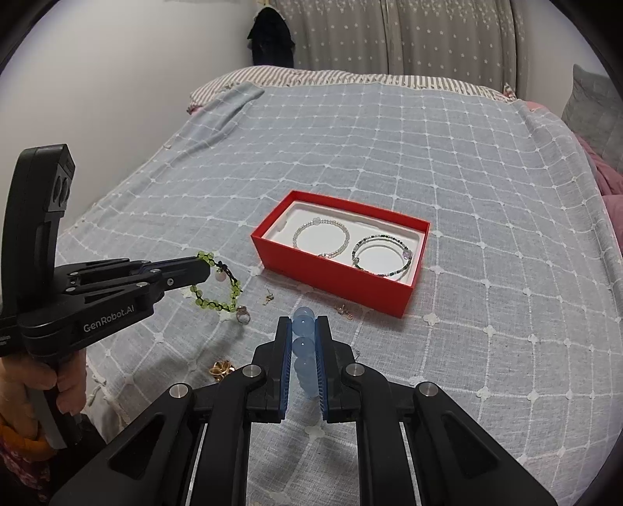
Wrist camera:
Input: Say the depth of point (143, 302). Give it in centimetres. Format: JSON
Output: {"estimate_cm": 10.3}
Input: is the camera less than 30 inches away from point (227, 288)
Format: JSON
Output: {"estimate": true}
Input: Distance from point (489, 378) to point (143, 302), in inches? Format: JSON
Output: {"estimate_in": 11.6}
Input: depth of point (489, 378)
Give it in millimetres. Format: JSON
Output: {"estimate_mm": 164}
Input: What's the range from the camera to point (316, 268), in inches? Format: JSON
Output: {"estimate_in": 9.7}
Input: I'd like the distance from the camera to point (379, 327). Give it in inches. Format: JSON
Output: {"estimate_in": 9.2}
